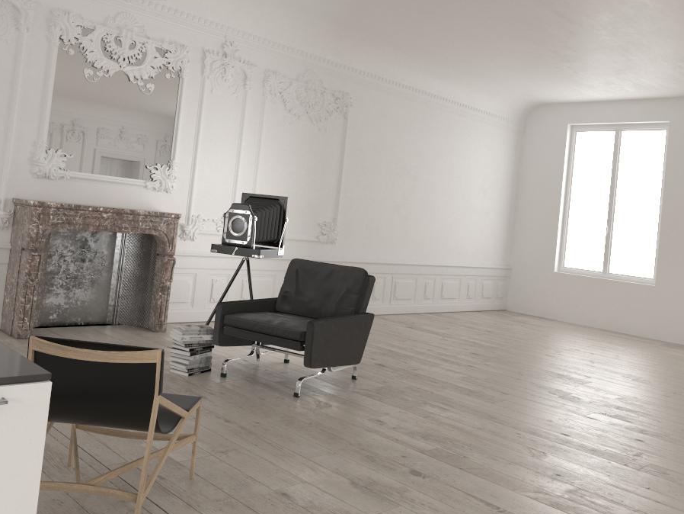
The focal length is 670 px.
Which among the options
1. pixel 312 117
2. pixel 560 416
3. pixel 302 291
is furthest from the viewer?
pixel 312 117

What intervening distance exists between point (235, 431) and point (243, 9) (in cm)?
525

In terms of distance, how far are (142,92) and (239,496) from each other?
5030mm

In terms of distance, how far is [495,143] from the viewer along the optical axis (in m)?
11.8

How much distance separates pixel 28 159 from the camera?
6434mm

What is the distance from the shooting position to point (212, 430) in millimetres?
4257

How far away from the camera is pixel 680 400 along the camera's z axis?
641cm

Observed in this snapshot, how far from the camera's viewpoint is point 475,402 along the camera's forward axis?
5584mm

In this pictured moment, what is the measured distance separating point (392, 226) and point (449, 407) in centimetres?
506

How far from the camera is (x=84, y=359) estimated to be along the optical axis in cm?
274

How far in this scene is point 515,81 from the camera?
10.4m

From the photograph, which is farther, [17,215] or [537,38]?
[537,38]

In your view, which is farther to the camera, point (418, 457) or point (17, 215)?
point (17, 215)

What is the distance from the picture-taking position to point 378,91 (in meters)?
9.60

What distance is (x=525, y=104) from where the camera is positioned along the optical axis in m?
11.9

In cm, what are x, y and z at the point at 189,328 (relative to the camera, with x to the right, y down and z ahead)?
(-123, 57, 555)

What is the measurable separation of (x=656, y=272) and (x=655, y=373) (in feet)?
11.6

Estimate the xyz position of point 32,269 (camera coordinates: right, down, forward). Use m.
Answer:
(-2.78, 0.11, 6.15)

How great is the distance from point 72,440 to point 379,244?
22.4 feet

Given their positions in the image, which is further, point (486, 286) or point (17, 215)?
point (486, 286)

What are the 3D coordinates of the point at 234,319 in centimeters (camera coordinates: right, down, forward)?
(-85, 49, 544)

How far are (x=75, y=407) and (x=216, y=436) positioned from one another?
1.39m

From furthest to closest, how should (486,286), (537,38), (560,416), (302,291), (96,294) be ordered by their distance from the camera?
(486,286)
(537,38)
(96,294)
(302,291)
(560,416)
